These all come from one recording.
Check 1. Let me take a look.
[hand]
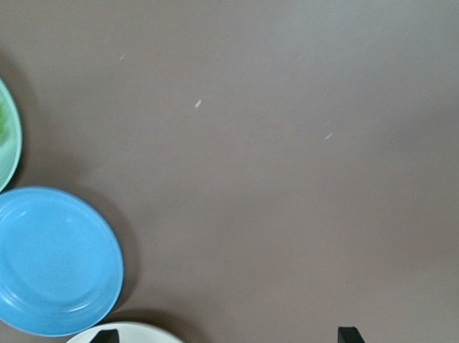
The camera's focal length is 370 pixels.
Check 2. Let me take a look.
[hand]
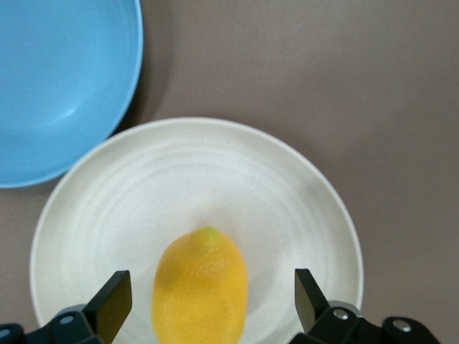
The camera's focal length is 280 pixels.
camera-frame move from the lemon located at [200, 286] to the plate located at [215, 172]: 1 cm right, 7 cm up and 4 cm forward
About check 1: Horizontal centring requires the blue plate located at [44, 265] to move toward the right.
